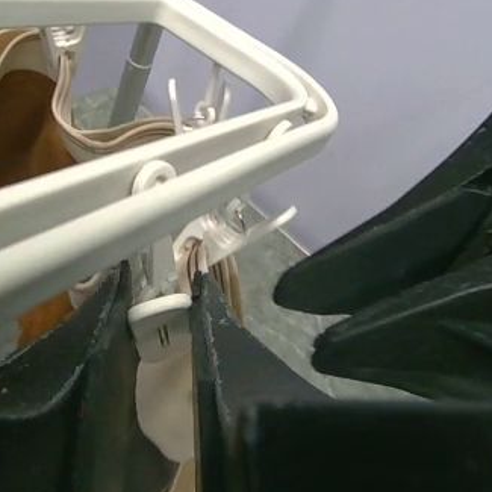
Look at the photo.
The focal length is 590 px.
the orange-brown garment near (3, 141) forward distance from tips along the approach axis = 139 millimeters.
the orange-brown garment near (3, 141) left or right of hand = Left.
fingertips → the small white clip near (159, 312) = 16 millimeters.
